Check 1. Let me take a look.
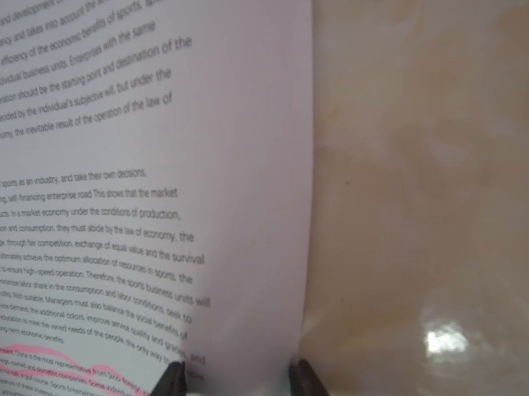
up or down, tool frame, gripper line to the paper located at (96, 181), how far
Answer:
Go 50 millimeters up.
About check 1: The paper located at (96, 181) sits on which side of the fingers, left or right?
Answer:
Confirmed: left.
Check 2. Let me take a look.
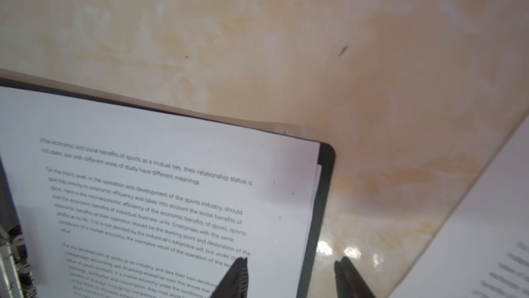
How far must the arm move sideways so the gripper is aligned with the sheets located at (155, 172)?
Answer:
81 millimeters to the left.
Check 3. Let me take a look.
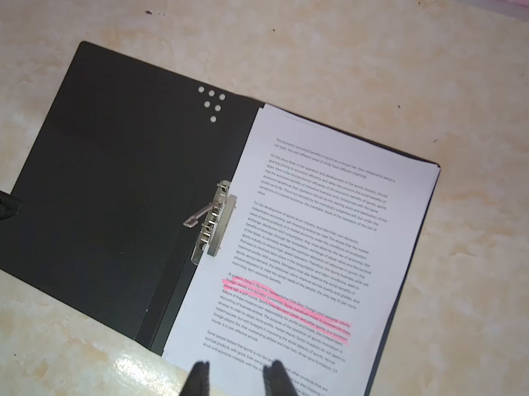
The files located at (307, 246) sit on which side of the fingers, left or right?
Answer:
For the files located at (307, 246), it's right.
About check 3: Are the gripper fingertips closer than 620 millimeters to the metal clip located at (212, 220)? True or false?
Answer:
true
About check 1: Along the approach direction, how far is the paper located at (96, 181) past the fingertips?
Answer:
39 millimeters along the approach axis.
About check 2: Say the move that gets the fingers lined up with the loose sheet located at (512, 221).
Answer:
105 millimeters to the right and 15 millimeters up should do it.
